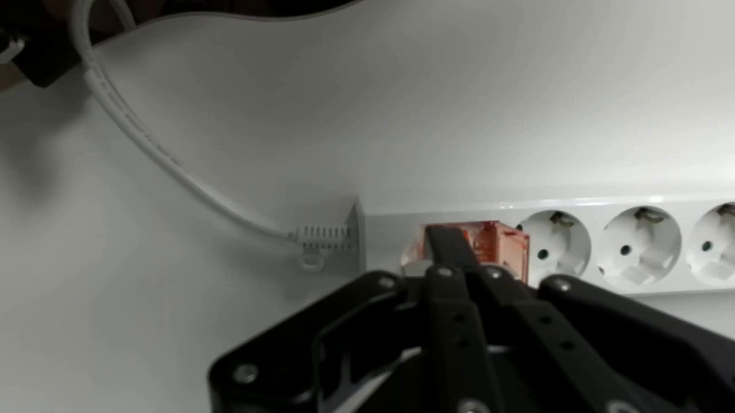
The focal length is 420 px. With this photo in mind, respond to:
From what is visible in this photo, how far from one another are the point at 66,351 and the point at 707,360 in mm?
287

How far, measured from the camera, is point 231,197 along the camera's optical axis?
0.225 m

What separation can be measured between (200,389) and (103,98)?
0.555 feet

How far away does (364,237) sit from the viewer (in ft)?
0.643

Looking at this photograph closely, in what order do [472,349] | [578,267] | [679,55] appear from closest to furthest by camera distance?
1. [472,349]
2. [578,267]
3. [679,55]

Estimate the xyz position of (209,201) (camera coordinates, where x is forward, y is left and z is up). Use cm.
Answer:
(20.8, 7.9, 0.3)

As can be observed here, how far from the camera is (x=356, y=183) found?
22.8 cm

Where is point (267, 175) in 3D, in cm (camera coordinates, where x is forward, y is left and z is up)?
(22.4, 5.4, 1.7)

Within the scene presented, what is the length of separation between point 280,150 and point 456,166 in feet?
0.311

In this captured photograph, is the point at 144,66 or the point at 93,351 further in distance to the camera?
the point at 93,351

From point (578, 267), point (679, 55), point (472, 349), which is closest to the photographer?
point (472, 349)

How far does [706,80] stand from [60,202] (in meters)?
0.349

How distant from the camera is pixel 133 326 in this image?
236mm

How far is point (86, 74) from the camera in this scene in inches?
7.63

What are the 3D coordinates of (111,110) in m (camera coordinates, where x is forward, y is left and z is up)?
(0.194, 0.119, 0.045)

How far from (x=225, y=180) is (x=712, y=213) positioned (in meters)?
0.248

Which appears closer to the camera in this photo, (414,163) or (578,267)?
(578,267)

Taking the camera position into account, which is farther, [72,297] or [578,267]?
[72,297]

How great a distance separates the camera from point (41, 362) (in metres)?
0.237

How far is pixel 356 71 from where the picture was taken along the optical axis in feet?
0.707

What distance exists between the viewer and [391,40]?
213mm

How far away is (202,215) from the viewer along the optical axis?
226mm

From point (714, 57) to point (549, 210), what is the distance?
12.7 cm
